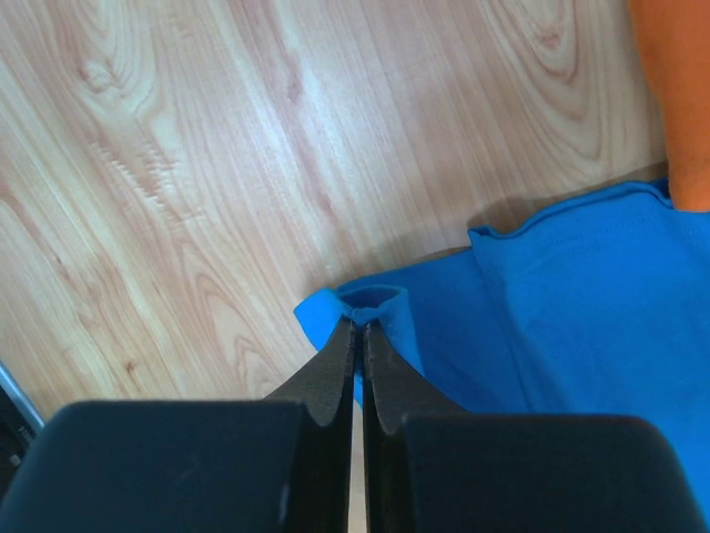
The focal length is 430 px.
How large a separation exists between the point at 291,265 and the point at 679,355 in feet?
0.668

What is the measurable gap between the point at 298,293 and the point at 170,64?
5.13 inches

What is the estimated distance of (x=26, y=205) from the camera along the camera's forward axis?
0.798 ft

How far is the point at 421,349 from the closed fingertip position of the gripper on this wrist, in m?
0.092

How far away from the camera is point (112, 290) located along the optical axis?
25.4 centimetres

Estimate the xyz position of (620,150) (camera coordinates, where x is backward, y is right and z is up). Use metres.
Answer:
(-0.193, 0.116, 0.054)

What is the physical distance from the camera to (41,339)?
0.273 meters

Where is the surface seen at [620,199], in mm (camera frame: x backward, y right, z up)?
(-194, 117, 32)

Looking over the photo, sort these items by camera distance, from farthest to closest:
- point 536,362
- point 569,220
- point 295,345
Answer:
point 295,345 > point 536,362 > point 569,220

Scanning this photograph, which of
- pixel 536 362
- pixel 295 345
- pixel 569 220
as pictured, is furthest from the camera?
pixel 295 345

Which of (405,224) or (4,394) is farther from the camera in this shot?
(4,394)

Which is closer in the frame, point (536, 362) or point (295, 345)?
point (536, 362)

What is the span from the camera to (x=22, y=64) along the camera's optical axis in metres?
0.217

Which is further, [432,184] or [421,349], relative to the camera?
[421,349]

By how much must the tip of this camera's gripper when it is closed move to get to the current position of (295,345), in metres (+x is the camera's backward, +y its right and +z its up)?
(-0.101, -0.037, -0.023)

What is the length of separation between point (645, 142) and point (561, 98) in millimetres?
42

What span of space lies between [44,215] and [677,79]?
30.9 cm

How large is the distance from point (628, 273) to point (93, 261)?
0.287 meters

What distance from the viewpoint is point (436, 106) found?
0.649ft

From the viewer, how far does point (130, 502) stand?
2.9 cm

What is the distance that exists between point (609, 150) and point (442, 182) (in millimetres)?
76

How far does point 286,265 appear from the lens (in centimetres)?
23.4

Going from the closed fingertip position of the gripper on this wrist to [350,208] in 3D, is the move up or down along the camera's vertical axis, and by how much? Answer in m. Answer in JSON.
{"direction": "up", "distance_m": 0.051}

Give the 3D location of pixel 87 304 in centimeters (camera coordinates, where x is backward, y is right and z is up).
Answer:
(-26.0, -16.7, -2.1)

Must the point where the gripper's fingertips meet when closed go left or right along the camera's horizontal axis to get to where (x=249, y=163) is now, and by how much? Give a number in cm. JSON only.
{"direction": "left", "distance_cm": 5.6}

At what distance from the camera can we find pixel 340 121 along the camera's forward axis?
0.206 m

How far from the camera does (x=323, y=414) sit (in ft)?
0.235
